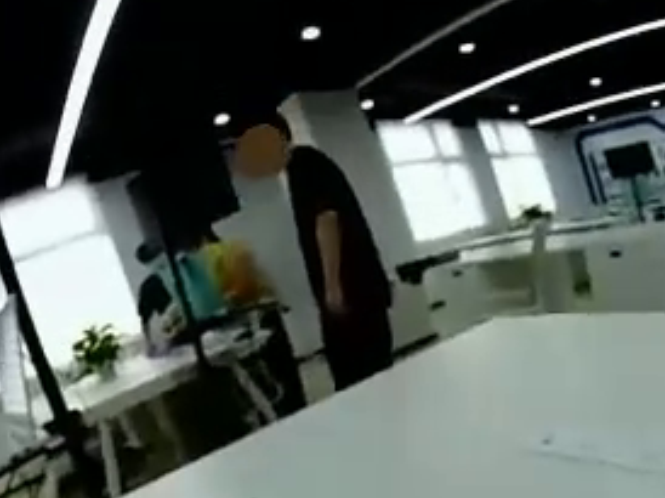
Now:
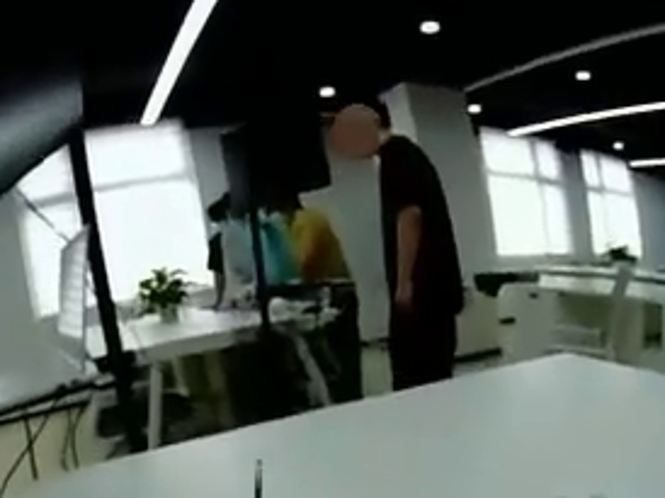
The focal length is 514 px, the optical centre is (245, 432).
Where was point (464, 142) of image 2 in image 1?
[364, 139]
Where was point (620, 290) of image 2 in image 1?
[539, 246]
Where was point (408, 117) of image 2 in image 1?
[307, 127]
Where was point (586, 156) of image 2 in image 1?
[483, 127]
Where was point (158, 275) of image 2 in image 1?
[90, 335]
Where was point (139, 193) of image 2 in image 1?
[57, 255]
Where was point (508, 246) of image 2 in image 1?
[424, 231]
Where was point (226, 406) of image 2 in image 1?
[180, 448]
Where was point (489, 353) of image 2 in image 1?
[426, 339]
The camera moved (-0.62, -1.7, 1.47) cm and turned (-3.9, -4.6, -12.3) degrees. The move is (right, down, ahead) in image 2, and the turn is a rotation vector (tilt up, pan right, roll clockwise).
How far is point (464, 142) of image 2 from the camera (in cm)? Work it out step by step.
Match in image 1: (364, 139)
Lens distortion: too large to triangulate
Depth by eye ≈ 346.1 cm
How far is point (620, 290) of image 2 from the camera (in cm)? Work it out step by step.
Match in image 1: (539, 246)
Lens distortion: too large to triangulate
Depth by eye ≈ 171.6 cm
